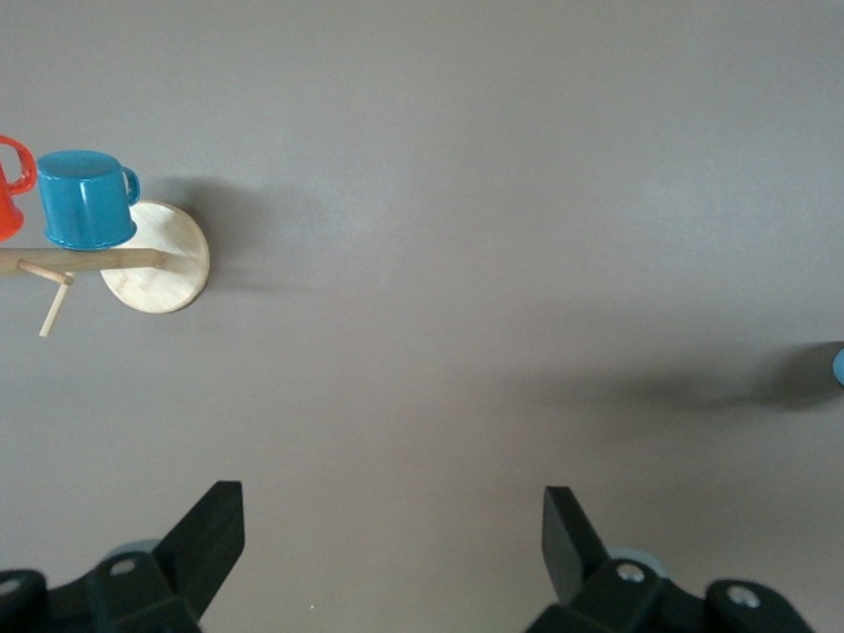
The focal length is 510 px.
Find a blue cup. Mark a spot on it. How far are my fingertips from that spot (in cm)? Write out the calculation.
Where the fingertips would meet: pixel (394, 515), depth: about 16.4 cm
Blue cup: pixel (89, 191), depth: about 44.0 cm
Ahead = object depth - fingertip depth = 44.0 - 16.4 = 27.6 cm
Right of the fingertips: about -28.3 cm
Down from the fingertips: about -17.6 cm
Total distance = sqrt(ahead^2 + right^2 + down^2) = sqrt(27.6^2 + (-28.3)^2 + (-17.6)^2) = 43.3 cm
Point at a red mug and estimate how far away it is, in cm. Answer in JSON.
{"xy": [9, 214], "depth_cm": 35.4}
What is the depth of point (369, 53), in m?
0.566
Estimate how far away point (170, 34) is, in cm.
57.1
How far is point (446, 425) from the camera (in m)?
0.623
